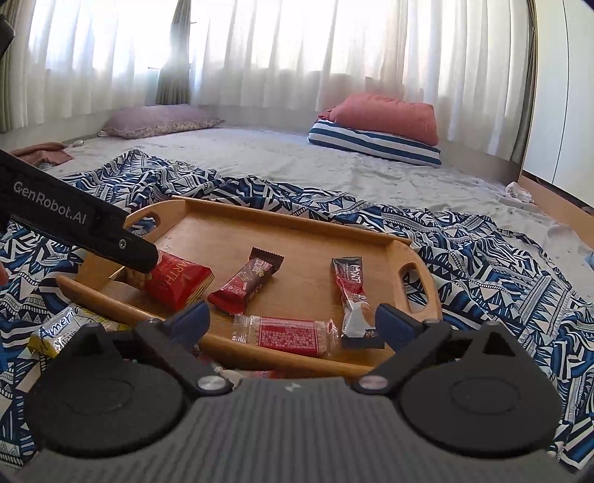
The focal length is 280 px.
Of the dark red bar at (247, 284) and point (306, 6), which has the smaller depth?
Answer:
the dark red bar at (247, 284)
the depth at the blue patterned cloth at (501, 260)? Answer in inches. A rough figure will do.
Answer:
16 inches
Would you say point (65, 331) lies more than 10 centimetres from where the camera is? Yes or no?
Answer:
yes
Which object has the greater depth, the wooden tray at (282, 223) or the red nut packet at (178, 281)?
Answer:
the wooden tray
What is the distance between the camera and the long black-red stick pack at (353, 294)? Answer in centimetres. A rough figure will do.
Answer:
25 centimetres
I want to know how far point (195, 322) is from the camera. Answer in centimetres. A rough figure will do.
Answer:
11 centimetres
